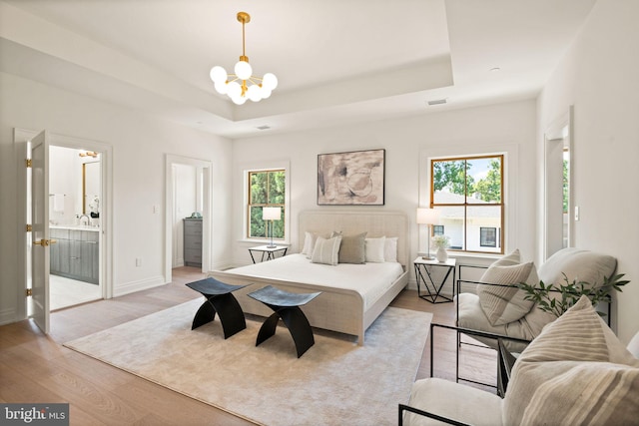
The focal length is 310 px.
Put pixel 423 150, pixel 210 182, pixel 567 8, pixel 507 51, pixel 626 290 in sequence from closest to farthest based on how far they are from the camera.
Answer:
1. pixel 626 290
2. pixel 567 8
3. pixel 507 51
4. pixel 423 150
5. pixel 210 182

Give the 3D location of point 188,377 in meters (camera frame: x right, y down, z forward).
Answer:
(-0.94, 1.18, 2.26)

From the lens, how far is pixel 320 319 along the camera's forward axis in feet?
9.93

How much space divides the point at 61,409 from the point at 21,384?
54 centimetres

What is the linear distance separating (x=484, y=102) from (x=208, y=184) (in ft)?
15.4

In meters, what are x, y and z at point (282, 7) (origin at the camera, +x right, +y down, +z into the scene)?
(-0.32, -1.73, 2.65)

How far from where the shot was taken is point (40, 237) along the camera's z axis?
321cm

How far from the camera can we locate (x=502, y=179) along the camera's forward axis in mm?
4320

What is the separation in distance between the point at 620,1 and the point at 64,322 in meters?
5.29

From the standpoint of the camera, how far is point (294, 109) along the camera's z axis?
4.55 m

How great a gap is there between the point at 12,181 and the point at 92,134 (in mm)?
1020

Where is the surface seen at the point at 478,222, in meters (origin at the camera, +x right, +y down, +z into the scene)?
(2.27, 0.14, 4.48)

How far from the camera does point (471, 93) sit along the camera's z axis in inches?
151

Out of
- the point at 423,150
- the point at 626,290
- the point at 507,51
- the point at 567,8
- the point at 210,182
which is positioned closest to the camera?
the point at 626,290

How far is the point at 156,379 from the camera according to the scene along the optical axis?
87.7 inches

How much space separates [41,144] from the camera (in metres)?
3.12

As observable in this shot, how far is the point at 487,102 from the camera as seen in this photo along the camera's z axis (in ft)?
13.5

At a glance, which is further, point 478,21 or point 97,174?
point 97,174

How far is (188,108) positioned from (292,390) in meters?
3.88

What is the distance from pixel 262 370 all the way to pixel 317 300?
87cm

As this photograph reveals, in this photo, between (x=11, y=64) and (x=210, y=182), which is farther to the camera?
(x=210, y=182)

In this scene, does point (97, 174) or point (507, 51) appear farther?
point (97, 174)

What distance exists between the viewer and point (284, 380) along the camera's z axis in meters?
2.22
